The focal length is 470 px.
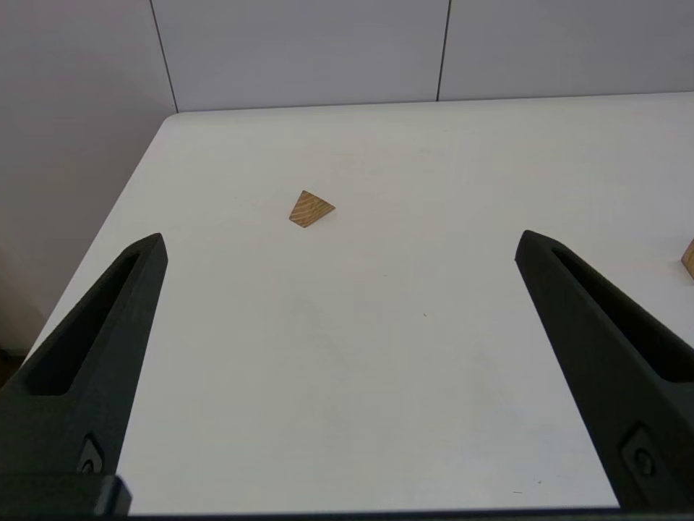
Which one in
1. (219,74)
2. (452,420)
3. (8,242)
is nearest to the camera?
(452,420)

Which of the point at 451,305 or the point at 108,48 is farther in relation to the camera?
the point at 108,48

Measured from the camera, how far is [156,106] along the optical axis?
2.279ft

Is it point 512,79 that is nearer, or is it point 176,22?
point 176,22

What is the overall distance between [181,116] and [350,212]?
0.355 m

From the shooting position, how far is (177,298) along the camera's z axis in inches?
15.83

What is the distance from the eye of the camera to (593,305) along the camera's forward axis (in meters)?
0.096

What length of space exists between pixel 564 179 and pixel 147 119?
59.5cm

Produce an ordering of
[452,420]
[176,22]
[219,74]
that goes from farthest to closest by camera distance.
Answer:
[219,74] → [176,22] → [452,420]

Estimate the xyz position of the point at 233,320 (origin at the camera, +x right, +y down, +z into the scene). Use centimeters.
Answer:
(-9.6, 5.0, 38.4)

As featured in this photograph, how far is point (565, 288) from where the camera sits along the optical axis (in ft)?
0.345

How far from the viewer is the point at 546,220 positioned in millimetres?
493

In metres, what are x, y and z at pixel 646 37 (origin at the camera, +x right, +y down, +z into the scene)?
(0.419, -0.312, 0.685)

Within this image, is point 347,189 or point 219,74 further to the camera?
point 219,74

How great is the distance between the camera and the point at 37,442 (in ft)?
0.193

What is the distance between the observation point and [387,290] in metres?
0.414

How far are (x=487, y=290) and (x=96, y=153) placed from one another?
0.653 metres

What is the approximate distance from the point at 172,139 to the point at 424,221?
0.376 m

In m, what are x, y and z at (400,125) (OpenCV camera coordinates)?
(0.073, -0.189, 0.663)

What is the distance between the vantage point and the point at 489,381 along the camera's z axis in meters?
0.345

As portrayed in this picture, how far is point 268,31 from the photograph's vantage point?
639 millimetres

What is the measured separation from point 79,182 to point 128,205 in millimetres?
343

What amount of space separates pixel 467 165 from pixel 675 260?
23.4cm
